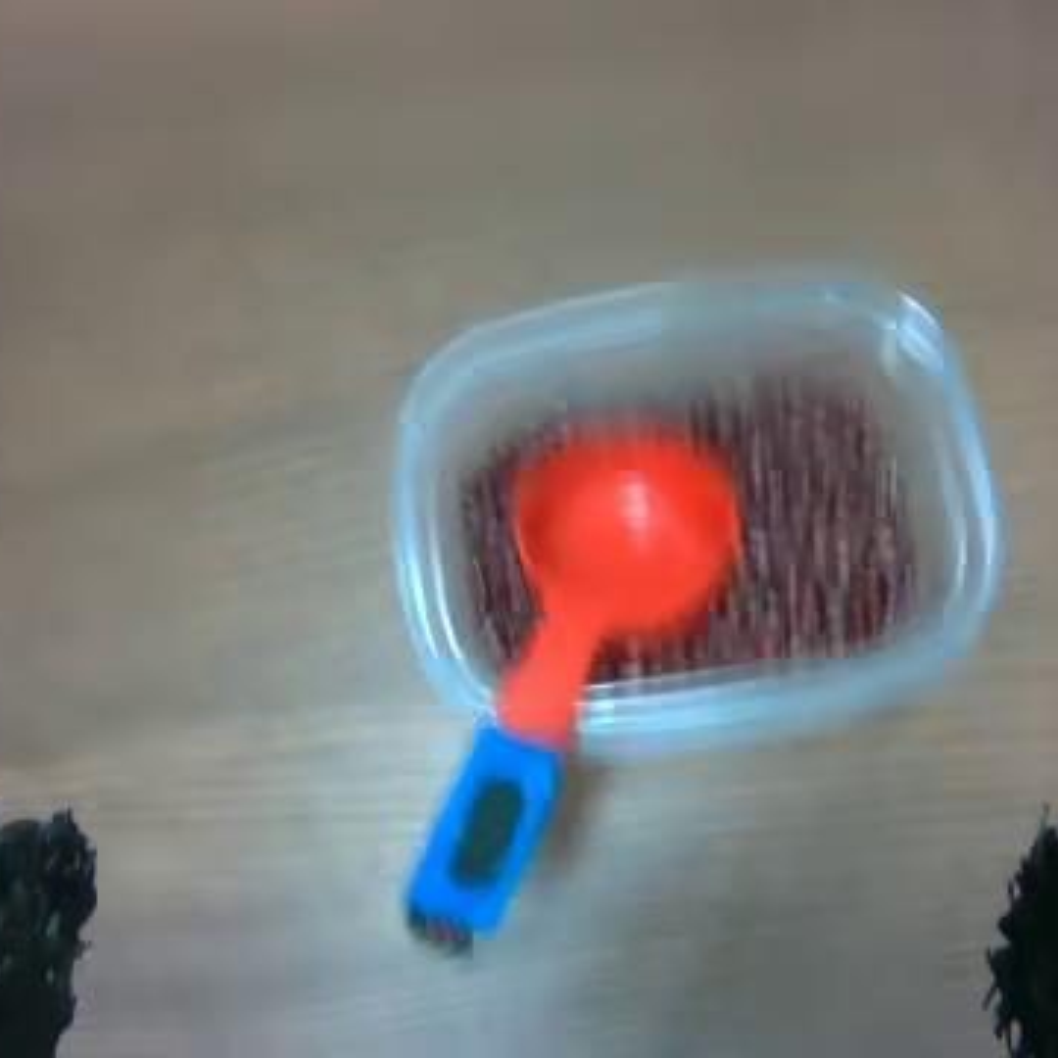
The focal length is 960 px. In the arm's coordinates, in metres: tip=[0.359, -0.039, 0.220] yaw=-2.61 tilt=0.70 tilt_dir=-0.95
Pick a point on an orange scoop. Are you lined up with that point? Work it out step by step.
Orange scoop: at (630, 533)
Where the gripper would land if it went straight down: (611, 815)
Gap right in the image ≈ 0.007 m
Gap up in the image ≈ 0.085 m
Image right, in the arm's axes = (cos(yaw), sin(yaw)) = (cos(-2.61), sin(-2.61)) = (-0.862, -0.507)
Image up, in the arm's axes = (-sin(yaw), cos(yaw)) = (0.507, -0.862)
Move = gap right × image right + gap up × image up = 0.007 × (-0.862, -0.507) + 0.085 × (0.507, -0.862) = (0.037, -0.077) m
Target = tip + move = (0.359, -0.039) + (0.037, -0.077) = (0.396, -0.116) m
Length of the move = √(0.037² + (-0.077)²) = 0.085 m
Lined up (within 0.02 m)? 0.085 ≥ 0.02, so no
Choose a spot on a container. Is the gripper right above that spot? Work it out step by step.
Container: at (648, 342)
Where the gripper would land if it went straight down: (611, 815)
Gap right in the image ≈ 0.013 m
Gap up in the image ≈ 0.133 m
Image right, in the arm's axes = (cos(yaw), sin(yaw)) = (cos(-2.61), sin(-2.61)) = (-0.862, -0.507)
Image up, in the arm's axes = (-sin(yaw), cos(yaw)) = (0.507, -0.862)
Move = gap right × image right + gap up × image up = 0.013 × (-0.862, -0.507) + 0.133 × (0.507, -0.862) = (0.056, -0.121) m
Target = tip + move = (0.359, -0.039) + (0.056, -0.121) = (0.415, -0.160) m
Length of the move = √(0.056² + (-0.121)²) = 0.133 m
Lined up (within 0.02 m)? 0.133 ≥ 0.02, so no
